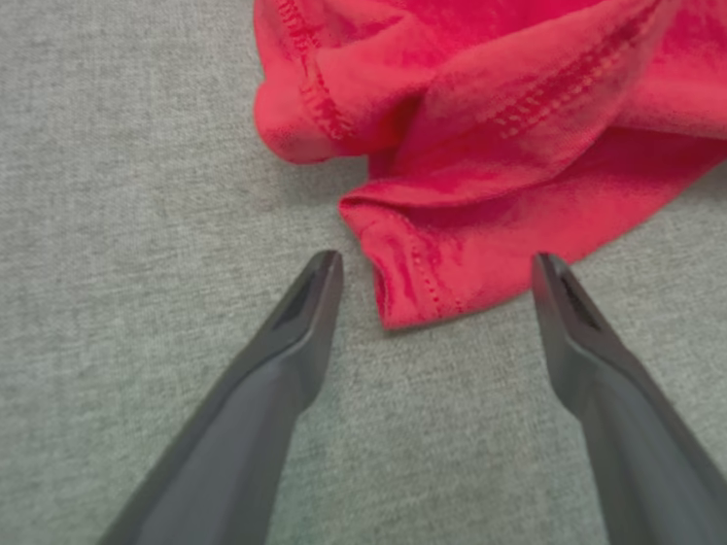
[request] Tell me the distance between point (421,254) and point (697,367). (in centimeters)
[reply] 7.6 centimeters
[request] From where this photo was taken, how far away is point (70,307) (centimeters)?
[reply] 10.4 centimeters
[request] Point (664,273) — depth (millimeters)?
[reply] 117 millimeters
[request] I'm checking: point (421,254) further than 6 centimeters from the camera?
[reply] yes
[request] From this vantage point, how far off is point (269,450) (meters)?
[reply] 0.073 meters
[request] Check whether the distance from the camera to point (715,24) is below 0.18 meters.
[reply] yes
